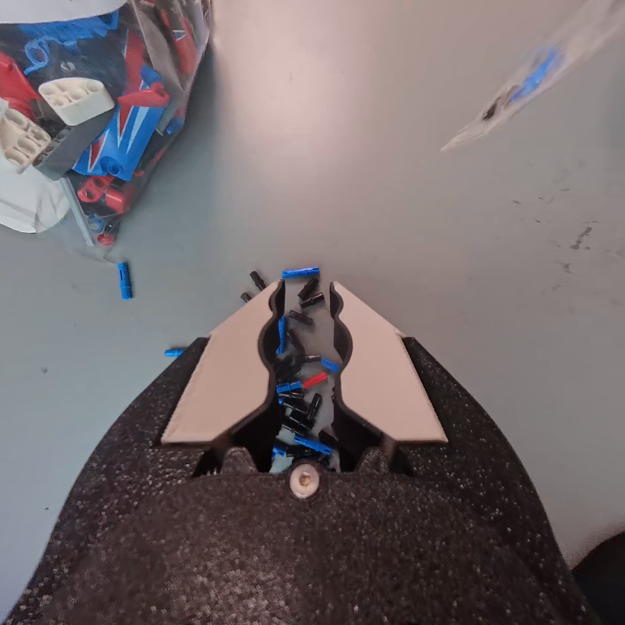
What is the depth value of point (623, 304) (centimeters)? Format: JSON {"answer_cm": 15.4}
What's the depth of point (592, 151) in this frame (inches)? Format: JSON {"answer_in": 6.2}
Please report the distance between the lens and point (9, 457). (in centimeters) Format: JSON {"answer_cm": 17.8}
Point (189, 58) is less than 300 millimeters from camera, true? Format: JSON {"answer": true}
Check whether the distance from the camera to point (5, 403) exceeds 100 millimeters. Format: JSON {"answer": true}
